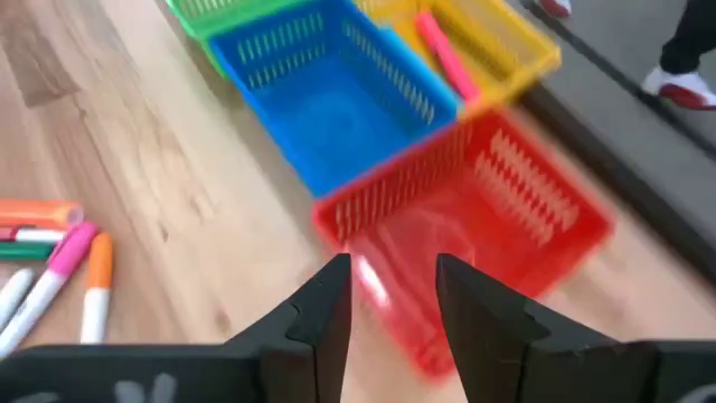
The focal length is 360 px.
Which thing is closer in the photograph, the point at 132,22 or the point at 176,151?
the point at 176,151

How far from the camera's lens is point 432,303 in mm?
245

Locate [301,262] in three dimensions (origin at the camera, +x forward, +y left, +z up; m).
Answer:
(0.252, 0.040, -0.040)

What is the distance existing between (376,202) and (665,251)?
22.7 centimetres

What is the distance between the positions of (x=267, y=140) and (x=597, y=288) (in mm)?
273

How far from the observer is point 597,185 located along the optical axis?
29.5cm

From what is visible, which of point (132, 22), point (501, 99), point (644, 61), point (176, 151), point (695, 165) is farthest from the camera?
point (644, 61)

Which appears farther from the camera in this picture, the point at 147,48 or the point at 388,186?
the point at 147,48

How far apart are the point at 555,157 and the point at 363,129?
0.165 meters

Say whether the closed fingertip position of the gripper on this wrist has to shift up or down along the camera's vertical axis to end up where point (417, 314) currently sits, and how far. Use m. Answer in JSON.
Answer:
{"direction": "down", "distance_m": 0.054}

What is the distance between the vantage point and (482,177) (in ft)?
0.938

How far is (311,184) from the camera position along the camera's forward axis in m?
0.225

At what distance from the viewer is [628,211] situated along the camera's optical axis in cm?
28.5

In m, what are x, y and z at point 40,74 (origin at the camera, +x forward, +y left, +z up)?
(0.305, 0.271, 0.110)

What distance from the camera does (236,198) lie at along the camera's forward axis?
27.0 centimetres

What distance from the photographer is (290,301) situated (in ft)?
0.244

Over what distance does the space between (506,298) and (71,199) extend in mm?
303

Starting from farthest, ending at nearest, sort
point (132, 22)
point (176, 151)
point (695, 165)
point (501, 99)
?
point (695, 165)
point (132, 22)
point (176, 151)
point (501, 99)

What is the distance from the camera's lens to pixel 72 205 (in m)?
0.244

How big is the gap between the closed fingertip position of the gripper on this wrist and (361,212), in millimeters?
133

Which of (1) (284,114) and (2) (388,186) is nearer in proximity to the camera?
(2) (388,186)

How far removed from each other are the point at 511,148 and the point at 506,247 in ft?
0.237

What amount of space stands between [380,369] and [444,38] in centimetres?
28.0

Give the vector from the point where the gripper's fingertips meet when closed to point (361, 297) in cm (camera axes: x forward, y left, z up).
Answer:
(13.7, 0.9, -4.4)

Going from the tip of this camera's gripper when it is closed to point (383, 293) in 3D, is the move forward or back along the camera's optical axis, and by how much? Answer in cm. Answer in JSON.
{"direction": "forward", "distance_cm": 13.5}

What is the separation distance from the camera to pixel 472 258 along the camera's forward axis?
26.1cm

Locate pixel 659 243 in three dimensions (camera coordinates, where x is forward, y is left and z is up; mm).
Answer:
(276, -230, -30)
